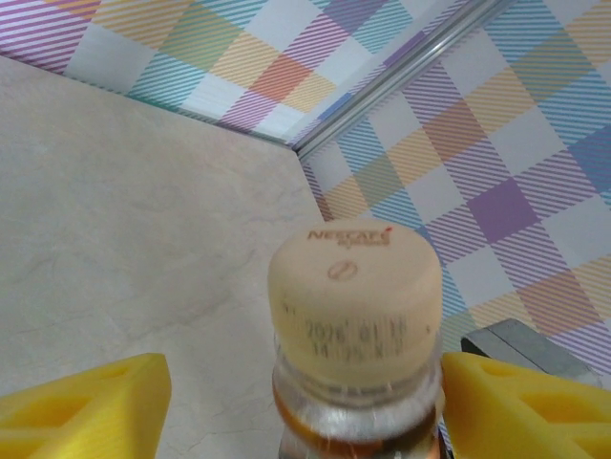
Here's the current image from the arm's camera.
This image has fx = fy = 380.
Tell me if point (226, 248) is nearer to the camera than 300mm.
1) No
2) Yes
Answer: 1
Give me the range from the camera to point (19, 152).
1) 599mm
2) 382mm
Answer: 2
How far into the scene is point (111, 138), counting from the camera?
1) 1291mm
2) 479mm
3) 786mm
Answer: 2
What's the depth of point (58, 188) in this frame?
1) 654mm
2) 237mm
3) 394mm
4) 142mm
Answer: 3
